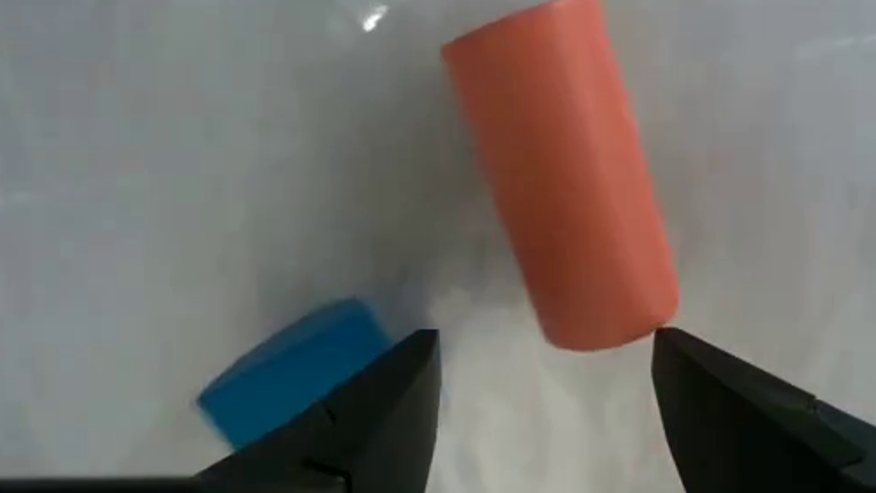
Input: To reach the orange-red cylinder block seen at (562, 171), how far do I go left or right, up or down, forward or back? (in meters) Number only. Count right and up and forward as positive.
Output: [-0.001, +0.035, +0.003]
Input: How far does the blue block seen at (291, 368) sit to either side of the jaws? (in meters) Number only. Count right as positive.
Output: -0.053
